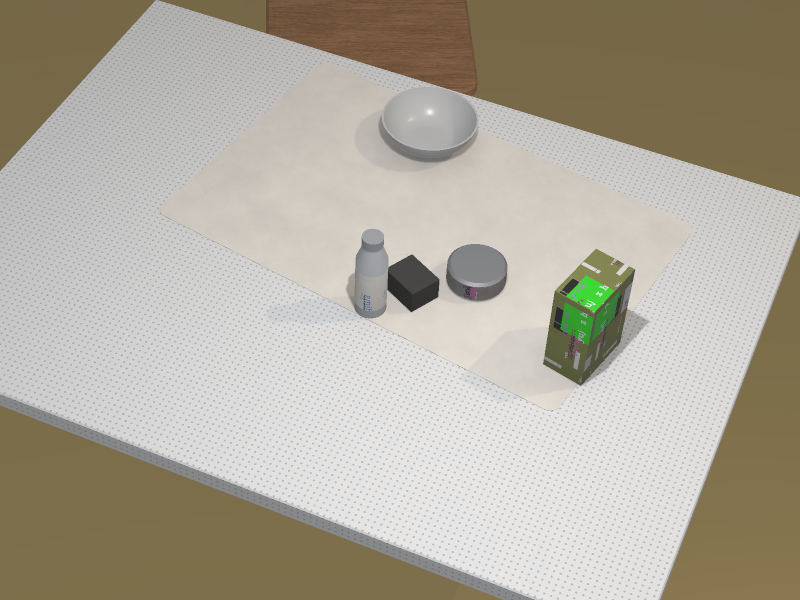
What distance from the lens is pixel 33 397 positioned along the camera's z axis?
212.5 cm

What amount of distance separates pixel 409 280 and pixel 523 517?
1.299 ft

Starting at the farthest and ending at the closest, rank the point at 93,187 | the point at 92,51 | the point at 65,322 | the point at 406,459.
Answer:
1. the point at 92,51
2. the point at 93,187
3. the point at 65,322
4. the point at 406,459

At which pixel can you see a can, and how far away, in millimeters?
(476, 272), 2263 millimeters

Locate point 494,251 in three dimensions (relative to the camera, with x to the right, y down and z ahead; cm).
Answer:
(13.4, -6.9, 229.3)

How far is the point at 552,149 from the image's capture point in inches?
98.43

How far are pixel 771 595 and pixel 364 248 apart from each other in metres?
1.347

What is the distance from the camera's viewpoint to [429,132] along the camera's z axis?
2.509 meters

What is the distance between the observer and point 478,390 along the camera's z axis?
7.098 ft

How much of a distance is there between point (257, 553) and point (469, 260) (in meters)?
1.052

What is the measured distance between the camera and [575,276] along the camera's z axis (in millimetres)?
2110

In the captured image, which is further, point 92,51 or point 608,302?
point 92,51

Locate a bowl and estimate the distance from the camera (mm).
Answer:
(430, 121), 2524 mm

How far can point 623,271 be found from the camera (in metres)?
2.120

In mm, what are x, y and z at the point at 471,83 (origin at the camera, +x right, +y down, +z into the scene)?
(148, -449, 3367)

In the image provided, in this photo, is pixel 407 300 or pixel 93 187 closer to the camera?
pixel 407 300

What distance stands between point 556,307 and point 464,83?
1340mm

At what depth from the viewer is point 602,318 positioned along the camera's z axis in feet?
6.916

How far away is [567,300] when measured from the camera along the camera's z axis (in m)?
2.088
